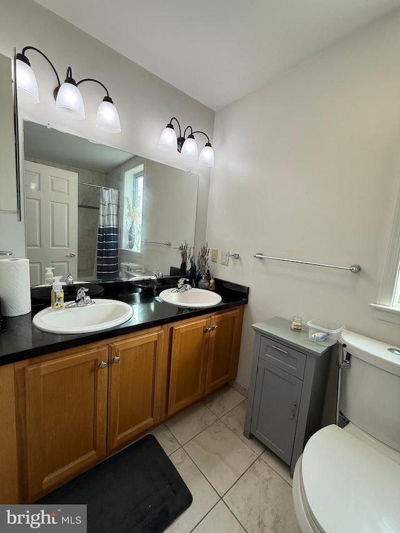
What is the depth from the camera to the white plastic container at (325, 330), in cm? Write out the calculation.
Opposite edges: (307, 327), (344, 327)
Actual size across the line of sight ≈ 20.9 cm
Apparent size = 344 − 307 = 37 px
Focal length ≈ 220 px
Depth = focal length × actual size / apparent size = 220 × 20.9 / 37 = 124.3 cm
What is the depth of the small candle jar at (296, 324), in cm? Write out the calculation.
Opposite edges: (296, 316), (296, 331)
Actual size across the line of sight ≈ 9.2 cm
Apparent size = 331 − 316 = 15 px
Depth = focal length × actual size / apparent size = 220 × 9.2 / 15 = 134.9 cm
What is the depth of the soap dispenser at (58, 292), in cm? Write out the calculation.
Opposite edges: (57, 276), (57, 309)
Actual size across the line of sight ≈ 18.0 cm
Apparent size = 309 − 276 = 33 px
Depth = focal length × actual size / apparent size = 220 × 18.0 / 33 = 120.0 cm
